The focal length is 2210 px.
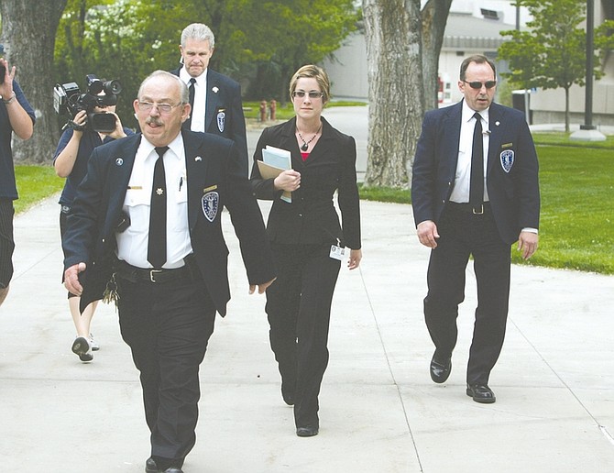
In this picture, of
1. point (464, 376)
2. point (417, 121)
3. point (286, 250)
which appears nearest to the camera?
point (286, 250)

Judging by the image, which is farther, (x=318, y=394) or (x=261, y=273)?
(x=318, y=394)

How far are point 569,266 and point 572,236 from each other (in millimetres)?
3549

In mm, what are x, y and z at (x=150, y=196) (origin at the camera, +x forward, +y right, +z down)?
(9524, -673, -172)

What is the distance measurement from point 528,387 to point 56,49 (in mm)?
65068

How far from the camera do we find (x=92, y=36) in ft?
244

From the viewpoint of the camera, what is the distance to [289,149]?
1176 centimetres

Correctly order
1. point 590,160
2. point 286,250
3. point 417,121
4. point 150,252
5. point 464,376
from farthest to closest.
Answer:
1. point 590,160
2. point 417,121
3. point 464,376
4. point 286,250
5. point 150,252

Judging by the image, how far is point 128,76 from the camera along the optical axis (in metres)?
54.6

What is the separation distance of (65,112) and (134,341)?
11.4ft

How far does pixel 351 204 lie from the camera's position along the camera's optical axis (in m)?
11.9

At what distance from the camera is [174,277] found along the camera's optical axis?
9701 mm

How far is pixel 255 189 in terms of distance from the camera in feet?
38.3

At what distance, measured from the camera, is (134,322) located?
9886 mm

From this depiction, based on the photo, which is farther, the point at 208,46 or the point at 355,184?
the point at 208,46

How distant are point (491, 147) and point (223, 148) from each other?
2926 mm

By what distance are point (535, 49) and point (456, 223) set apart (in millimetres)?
54298

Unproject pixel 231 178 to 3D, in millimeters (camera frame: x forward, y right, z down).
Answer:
(9916, -339, -261)

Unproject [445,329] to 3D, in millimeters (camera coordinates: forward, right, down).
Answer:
(13083, 822, 550)

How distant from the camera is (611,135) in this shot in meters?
69.9

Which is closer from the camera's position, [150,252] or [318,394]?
[150,252]

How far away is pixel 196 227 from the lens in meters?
9.55

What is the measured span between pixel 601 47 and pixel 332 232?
59.3m
